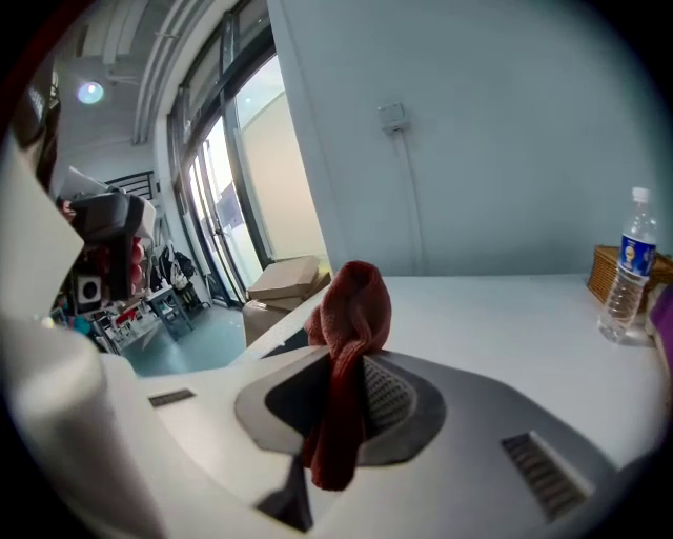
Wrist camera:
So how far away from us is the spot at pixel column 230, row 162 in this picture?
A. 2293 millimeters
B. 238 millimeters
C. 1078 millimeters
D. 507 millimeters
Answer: C
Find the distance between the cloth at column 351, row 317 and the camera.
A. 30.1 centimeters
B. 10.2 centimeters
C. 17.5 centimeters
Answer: B
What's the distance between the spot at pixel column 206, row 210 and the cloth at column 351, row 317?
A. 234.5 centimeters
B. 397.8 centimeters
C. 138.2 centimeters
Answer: A
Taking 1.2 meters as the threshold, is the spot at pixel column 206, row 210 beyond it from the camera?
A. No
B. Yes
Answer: B
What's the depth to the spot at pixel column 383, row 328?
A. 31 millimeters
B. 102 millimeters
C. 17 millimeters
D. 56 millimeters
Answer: B
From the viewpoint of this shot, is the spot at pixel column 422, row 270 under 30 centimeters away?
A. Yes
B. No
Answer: B
